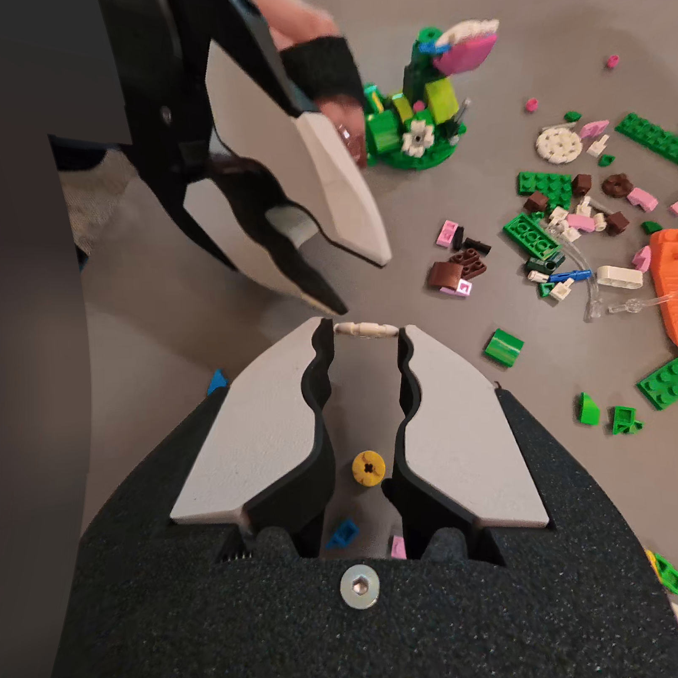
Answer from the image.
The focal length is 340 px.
[INFO] the white round lego plate at pixel [366, 329] to the surface at [621, 46] straight line (mm): 318
[INFO] direct distance the green flower build at pixel [414, 125]–the grey table at pixel [471, 320] (mm): 121
[INFO] the green flower build at pixel [414, 125] distance to camera (mm): 204
[INFO] the grey table at pixel [471, 320] camera distance (mm): 189
[INFO] sensor-to-yellow round brick at pixel [368, 468] distance (mm): 161
[INFO] less depth (the white round lego plate at pixel [366, 329] vs the surface at [655, 288]): white round lego plate at pixel [366, 329]
